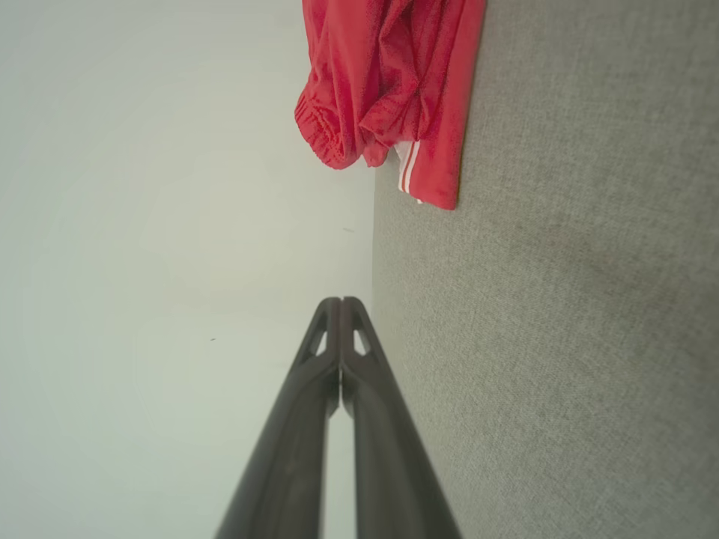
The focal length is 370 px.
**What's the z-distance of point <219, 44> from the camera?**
It's roughly 0.416 m from the lens.

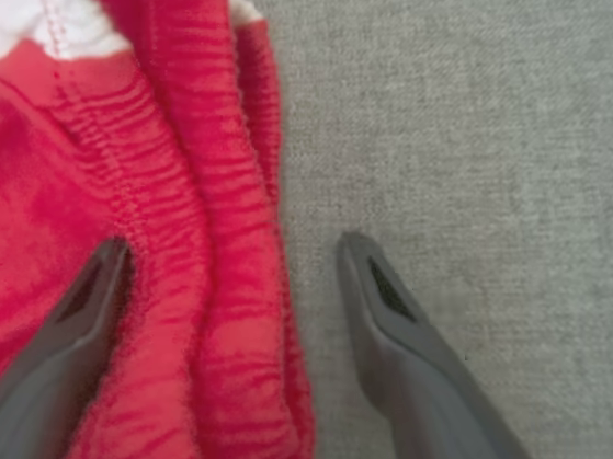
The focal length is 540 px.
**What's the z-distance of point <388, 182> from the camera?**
It's roughly 0.095 m from the lens.

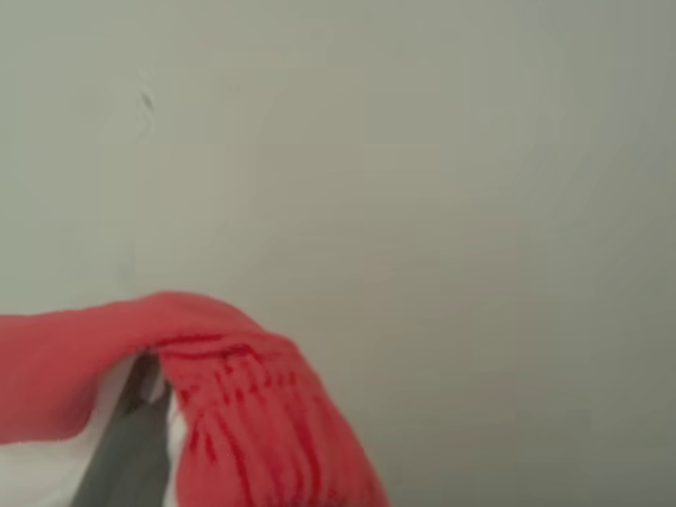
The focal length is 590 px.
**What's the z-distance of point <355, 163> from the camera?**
It's roughly 0.276 m from the lens.

